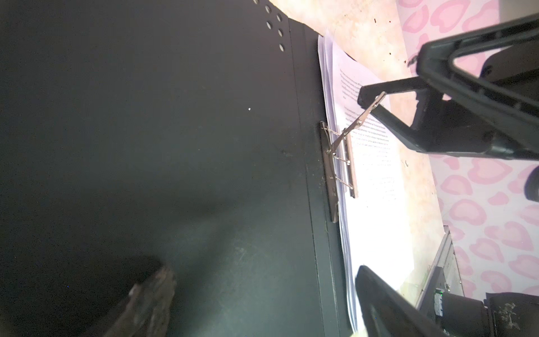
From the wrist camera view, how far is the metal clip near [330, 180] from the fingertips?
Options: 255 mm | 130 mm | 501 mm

130 mm

